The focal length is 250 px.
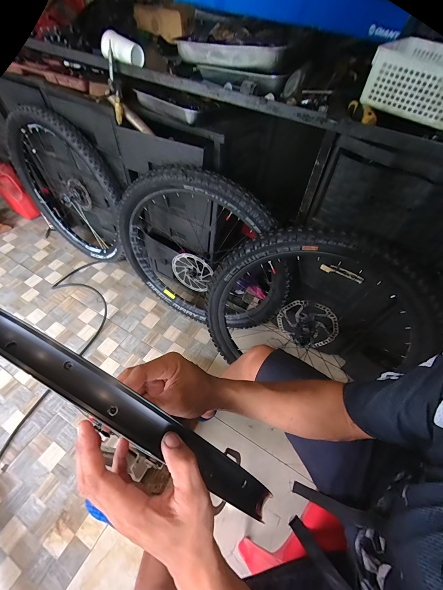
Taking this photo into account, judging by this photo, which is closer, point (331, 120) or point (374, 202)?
point (331, 120)

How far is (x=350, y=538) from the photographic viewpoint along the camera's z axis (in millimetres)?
431

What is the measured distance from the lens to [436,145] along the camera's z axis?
47.8 cm

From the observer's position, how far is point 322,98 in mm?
585

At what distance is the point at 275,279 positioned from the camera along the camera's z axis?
32.44 inches

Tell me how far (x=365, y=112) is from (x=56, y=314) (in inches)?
54.11

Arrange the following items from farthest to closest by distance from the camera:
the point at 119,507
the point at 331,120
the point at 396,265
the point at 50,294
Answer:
the point at 50,294
the point at 396,265
the point at 331,120
the point at 119,507

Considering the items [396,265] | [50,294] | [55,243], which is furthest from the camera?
[55,243]

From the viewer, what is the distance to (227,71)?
1.908 feet

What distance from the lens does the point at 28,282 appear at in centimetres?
130.6

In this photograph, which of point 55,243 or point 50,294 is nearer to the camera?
point 50,294

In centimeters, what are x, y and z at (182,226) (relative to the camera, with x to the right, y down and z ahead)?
(-16.0, -27.7, 102.5)

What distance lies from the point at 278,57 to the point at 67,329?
1238 mm

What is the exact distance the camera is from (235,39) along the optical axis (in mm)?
501

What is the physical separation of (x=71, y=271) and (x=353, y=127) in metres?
1.398

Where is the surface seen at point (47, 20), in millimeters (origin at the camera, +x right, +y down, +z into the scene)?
(-493, -778, 718)

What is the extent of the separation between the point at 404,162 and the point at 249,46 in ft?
1.267

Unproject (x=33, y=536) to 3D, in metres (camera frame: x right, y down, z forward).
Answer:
(-0.569, 0.732, 0.765)

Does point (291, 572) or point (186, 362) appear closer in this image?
point (186, 362)

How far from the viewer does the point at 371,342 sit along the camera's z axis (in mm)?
751

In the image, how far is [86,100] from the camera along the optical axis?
83.8cm

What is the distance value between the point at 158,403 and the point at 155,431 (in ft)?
0.148

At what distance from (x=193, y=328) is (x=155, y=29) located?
1117mm
